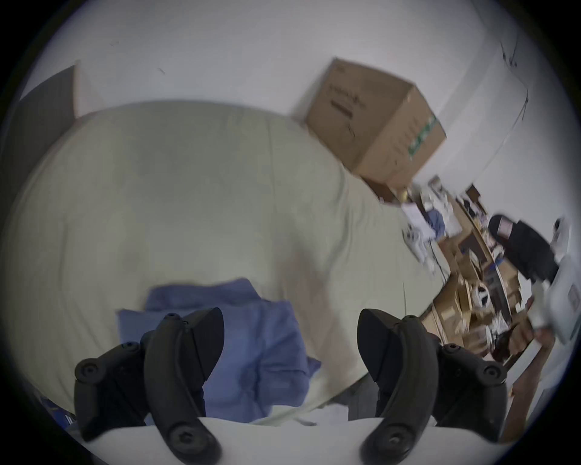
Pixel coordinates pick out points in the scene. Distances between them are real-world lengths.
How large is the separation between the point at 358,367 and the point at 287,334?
16.3cm

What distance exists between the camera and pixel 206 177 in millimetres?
347

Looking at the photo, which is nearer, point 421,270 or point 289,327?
point 289,327

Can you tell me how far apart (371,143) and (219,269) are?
724mm

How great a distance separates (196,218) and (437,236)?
118.8 cm

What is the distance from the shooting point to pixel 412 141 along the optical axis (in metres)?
0.616

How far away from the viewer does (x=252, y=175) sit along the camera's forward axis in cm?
41.3

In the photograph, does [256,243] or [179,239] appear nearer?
[179,239]

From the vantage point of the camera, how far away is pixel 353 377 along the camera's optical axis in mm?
214

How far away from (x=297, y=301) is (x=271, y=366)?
11.5 cm

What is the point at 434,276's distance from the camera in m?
0.538

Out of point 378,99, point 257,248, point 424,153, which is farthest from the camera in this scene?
point 424,153

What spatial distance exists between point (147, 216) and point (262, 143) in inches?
17.73

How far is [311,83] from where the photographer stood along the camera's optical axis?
0.802 m

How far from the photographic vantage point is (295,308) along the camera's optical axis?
25.9cm

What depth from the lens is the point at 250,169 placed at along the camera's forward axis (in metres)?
0.426

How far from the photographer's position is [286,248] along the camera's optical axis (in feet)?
1.065

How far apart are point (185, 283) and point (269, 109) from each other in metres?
1.071

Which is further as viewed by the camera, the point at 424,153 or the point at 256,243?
the point at 424,153

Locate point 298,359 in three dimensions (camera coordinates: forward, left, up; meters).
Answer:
(0.189, -0.011, -0.168)

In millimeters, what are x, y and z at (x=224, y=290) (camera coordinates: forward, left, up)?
(228, 96, -83)

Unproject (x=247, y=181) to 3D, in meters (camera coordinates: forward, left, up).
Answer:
(0.393, 0.105, 0.125)

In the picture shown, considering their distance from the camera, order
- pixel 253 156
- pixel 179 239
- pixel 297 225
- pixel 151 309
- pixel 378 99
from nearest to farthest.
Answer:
pixel 151 309
pixel 179 239
pixel 297 225
pixel 253 156
pixel 378 99
